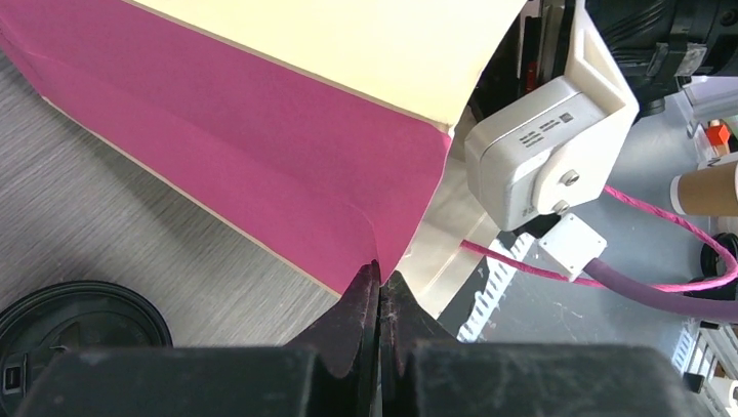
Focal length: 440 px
Prompt: Is the spot at pixel (15, 381) more distant from the camera than 500 mm? (yes/no)
Response: no

Prompt: Let me know the depth of the spot at pixel (670, 356). Answer in a sentence.
Response: In camera coordinates, the spot at pixel (670, 356) has a depth of 632 mm.

Prompt: Compute the norm of the vector from the spot at pixel (253, 31) to the spot at pixel (692, 46). Reply in plain English.
Response: Straight-line distance, the spot at pixel (253, 31) to the spot at pixel (692, 46): 165 mm.

Prompt: Not the pixel distance, the real one: how far is the spot at pixel (670, 356) from the spot at pixel (683, 18)? Answer in a sentence.
Response: The Euclidean distance from the spot at pixel (670, 356) to the spot at pixel (683, 18) measures 644 mm.

Prompt: Less than 70 mm from the camera: is that where the spot at pixel (692, 46) is? (yes/no)
Response: no

Prompt: Estimate the distance from the camera to the spot at pixel (601, 290). Answer in a sentence.
Response: The picture puts the spot at pixel (601, 290) at a depth of 554 mm.

Prompt: depth of the spot at pixel (542, 65)
Answer in a sentence.
Response: Looking through the camera, the spot at pixel (542, 65) is about 172 mm away.

